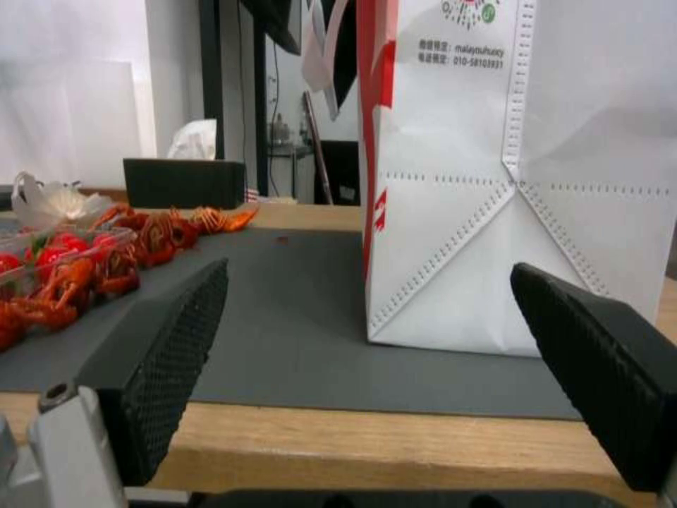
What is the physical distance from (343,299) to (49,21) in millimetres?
918

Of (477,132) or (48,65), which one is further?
(48,65)

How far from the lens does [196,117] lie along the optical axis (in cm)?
96.8

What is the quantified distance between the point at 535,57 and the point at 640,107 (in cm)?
6.8

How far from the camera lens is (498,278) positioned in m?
0.240

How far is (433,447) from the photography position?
0.171 m

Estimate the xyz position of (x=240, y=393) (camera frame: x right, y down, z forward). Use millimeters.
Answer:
(-59, 65, 207)

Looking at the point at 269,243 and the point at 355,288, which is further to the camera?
the point at 269,243

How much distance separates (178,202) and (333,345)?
60.7 centimetres

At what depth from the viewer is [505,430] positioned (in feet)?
0.596

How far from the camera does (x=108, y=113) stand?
766 millimetres

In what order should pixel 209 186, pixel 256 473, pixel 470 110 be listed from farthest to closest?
pixel 209 186
pixel 470 110
pixel 256 473

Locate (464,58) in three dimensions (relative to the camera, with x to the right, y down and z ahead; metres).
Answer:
(0.083, -0.094, 0.216)

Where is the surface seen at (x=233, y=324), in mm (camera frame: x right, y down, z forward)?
(-85, 45, 281)

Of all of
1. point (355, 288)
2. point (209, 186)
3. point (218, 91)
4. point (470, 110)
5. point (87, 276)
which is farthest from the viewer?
point (218, 91)

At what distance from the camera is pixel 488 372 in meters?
0.228

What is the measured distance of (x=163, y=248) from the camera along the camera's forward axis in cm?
42.2

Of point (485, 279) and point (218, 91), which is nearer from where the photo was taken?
point (485, 279)

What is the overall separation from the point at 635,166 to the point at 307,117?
2585 millimetres

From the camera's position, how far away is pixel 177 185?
732 mm

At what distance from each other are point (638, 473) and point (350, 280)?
31.0cm

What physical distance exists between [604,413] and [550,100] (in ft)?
0.613

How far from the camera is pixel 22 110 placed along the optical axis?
2.690 ft
